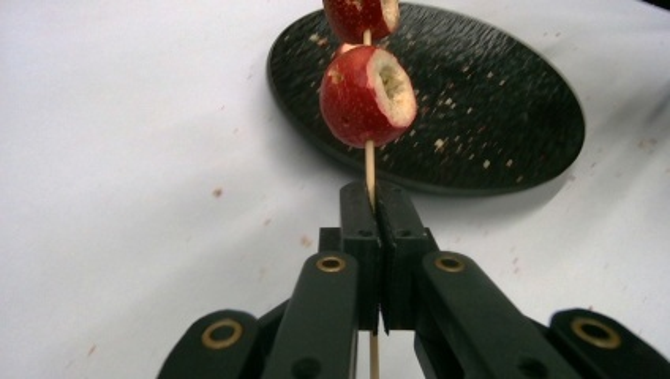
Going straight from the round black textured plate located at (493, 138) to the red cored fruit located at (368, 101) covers sixteen centimetres.
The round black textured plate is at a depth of twenty-one centimetres.
